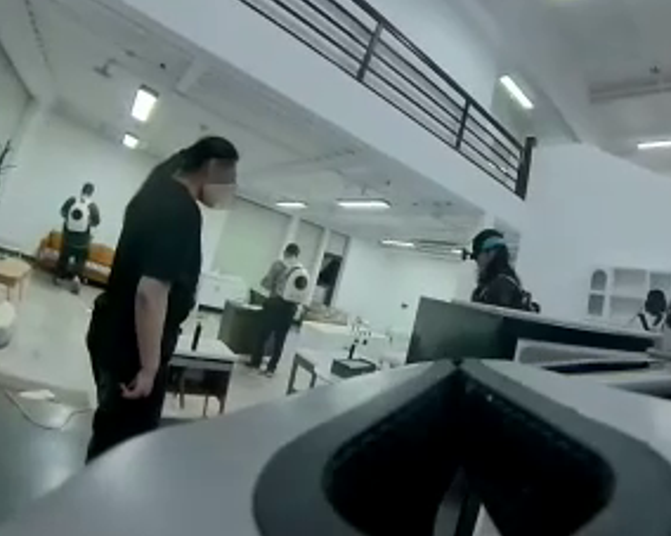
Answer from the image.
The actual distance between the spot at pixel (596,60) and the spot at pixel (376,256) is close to 5.90 meters.
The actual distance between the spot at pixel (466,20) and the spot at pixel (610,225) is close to 3.49 meters.
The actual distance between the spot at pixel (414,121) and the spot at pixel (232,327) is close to 3.68 meters.
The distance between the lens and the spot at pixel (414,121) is 3.32 meters.
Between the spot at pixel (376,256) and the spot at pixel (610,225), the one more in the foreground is the spot at pixel (610,225).
